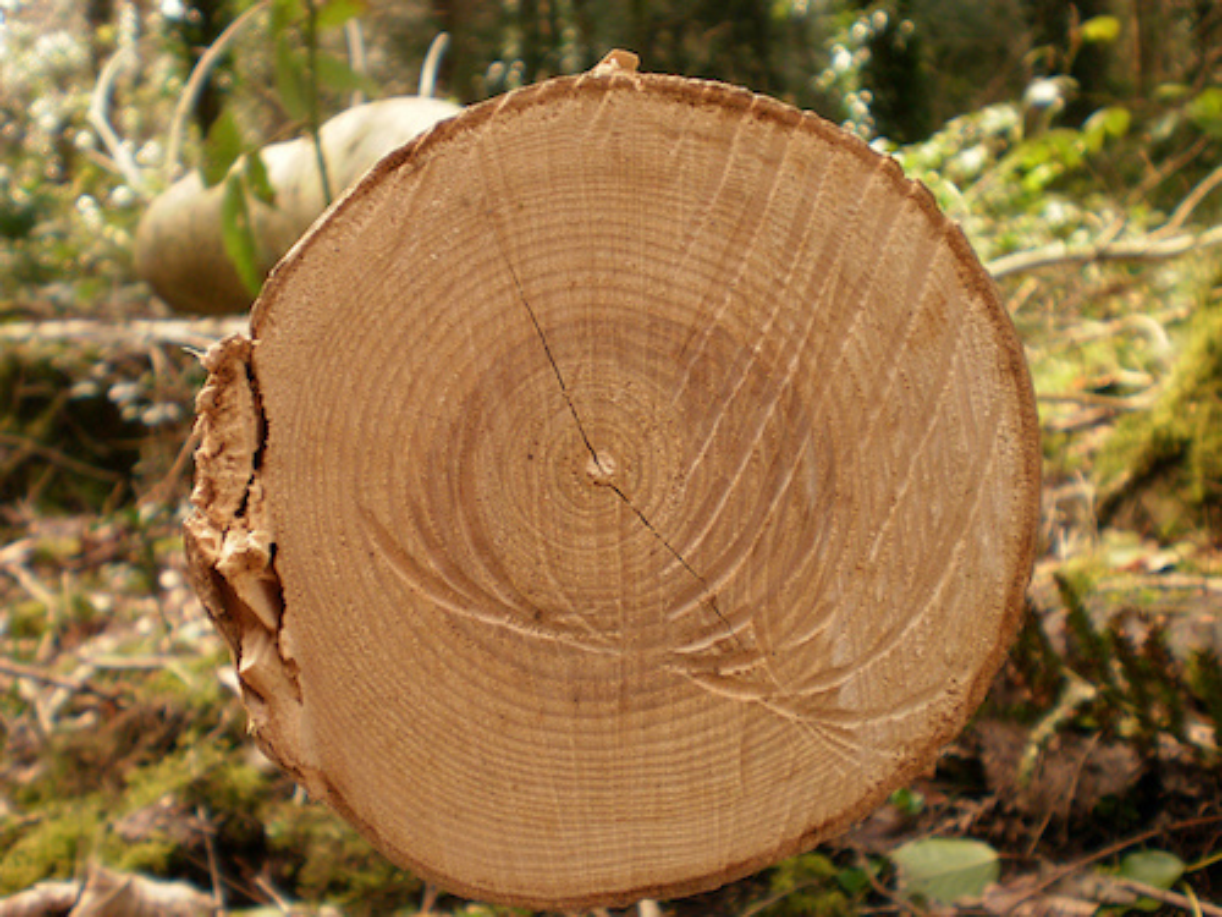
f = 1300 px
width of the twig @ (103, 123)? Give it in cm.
1.1 centimetres
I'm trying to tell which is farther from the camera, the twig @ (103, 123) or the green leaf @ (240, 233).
The twig
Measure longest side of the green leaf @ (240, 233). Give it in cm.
5.1 centimetres
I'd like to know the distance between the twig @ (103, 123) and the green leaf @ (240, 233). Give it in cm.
48.9 centimetres
